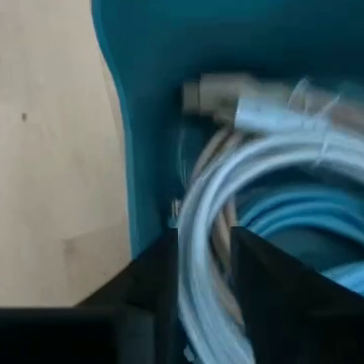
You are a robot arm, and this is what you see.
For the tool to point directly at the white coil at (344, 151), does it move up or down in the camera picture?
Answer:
Shift up, then it points at the white coil at (344, 151).
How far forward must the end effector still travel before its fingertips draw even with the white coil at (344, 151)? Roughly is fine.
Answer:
5 centimetres forward.
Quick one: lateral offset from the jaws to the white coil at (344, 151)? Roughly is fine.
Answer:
Maybe 7 centimetres to the right.
